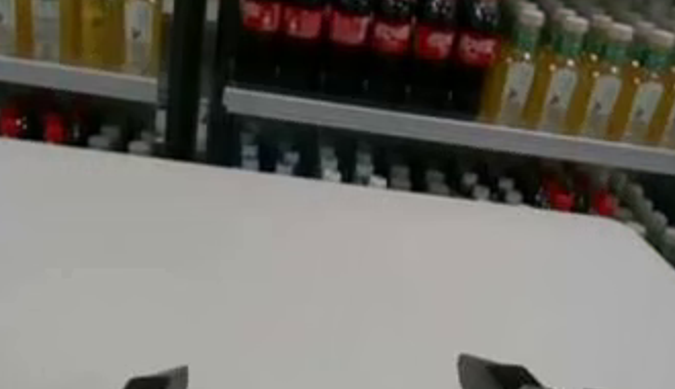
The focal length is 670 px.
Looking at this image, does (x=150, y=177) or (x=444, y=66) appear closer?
(x=150, y=177)

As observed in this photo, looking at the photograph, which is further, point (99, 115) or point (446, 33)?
point (99, 115)

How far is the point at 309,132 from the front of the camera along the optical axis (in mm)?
1346

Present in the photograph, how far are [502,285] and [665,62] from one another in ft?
2.632

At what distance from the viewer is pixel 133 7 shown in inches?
41.56

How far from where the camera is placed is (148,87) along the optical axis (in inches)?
42.26

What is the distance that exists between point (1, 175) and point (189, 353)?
26.8 cm

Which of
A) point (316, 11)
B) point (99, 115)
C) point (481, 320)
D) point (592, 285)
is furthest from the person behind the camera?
point (99, 115)

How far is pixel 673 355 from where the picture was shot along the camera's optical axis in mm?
459

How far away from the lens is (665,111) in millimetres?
1155

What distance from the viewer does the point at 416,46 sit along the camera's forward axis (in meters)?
1.106

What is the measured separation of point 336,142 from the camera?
1.335 meters

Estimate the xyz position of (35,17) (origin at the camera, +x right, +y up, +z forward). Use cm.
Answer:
(-48.0, 28.0, 105.5)

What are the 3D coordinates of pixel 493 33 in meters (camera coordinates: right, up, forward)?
(0.252, 0.259, 1.106)

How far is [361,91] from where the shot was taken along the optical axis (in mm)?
1140

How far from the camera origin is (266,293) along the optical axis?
1.450 feet

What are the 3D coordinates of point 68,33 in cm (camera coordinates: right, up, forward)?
(-43.4, 25.8, 107.2)

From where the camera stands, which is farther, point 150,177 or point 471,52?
point 471,52

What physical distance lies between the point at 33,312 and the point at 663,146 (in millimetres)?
1092

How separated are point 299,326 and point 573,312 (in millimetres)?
209

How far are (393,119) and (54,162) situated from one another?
0.646 metres

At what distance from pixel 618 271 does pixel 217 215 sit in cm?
33.4

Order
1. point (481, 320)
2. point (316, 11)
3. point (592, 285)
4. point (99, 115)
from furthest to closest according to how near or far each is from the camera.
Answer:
point (99, 115) → point (316, 11) → point (592, 285) → point (481, 320)
